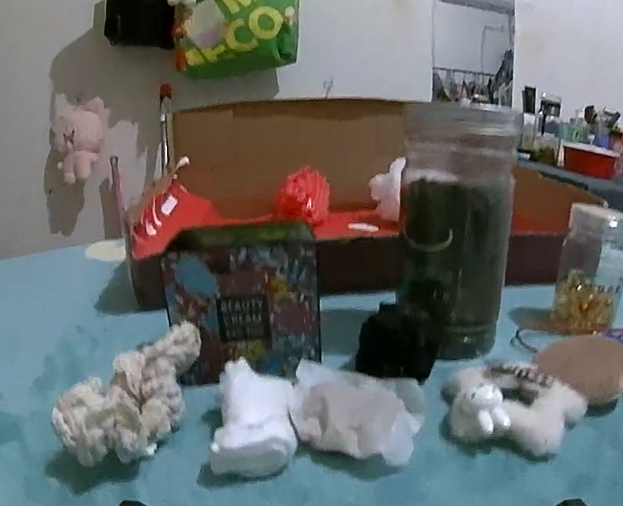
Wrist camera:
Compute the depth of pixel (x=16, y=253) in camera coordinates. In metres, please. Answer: About 1.390 metres.
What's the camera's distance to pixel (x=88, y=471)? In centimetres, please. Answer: I'd say 15.0 centimetres.
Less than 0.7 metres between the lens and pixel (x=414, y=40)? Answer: No
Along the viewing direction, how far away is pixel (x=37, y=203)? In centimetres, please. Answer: About 136.2 centimetres from the camera.
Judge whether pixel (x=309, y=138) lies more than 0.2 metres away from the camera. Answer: Yes
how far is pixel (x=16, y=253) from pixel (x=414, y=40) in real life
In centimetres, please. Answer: My estimate is 146.3 centimetres.
